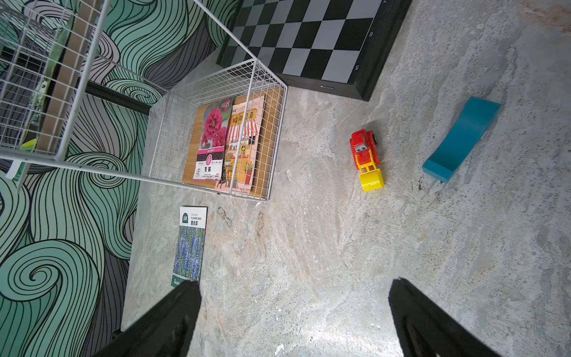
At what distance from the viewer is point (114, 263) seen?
668 millimetres

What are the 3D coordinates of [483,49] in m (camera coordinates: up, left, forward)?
(0.127, -0.209, 0.213)

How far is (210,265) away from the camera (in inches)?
15.91

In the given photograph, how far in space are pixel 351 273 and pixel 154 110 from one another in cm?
82.9

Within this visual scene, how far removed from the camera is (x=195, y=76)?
604 millimetres

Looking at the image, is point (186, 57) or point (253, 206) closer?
point (253, 206)

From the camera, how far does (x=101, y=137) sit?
679 millimetres

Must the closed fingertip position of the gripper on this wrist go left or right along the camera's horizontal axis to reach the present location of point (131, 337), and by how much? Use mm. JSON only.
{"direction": "left", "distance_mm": 50}

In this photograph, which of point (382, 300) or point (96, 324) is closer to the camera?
point (382, 300)

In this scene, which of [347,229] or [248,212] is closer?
[347,229]

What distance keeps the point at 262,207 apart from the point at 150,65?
2.009 ft

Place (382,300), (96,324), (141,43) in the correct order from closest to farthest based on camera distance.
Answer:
(382,300) < (141,43) < (96,324)

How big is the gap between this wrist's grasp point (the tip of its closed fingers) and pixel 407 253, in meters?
0.18

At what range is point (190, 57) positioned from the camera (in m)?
0.62

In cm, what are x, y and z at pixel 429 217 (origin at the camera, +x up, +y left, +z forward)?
(-4.1, -15.3, 21.6)

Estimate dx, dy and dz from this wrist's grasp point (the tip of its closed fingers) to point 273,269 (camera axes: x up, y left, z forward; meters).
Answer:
(-0.085, 0.024, 0.221)

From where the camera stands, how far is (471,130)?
0.20 metres

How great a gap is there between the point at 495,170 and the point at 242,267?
0.36m

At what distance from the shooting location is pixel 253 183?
0.36 metres

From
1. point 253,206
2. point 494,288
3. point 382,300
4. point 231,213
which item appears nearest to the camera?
point 494,288

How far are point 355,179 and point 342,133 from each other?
6.7 cm

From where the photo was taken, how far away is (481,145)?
0.658 feet

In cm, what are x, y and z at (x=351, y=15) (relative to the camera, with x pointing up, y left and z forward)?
(20.5, -8.6, 27.1)

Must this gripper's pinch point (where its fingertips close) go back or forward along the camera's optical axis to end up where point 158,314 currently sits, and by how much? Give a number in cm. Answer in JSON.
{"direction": "back", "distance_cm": 2.4}

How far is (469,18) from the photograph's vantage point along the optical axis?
225 millimetres

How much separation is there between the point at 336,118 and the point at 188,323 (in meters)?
0.28

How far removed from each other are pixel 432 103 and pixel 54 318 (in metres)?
1.00
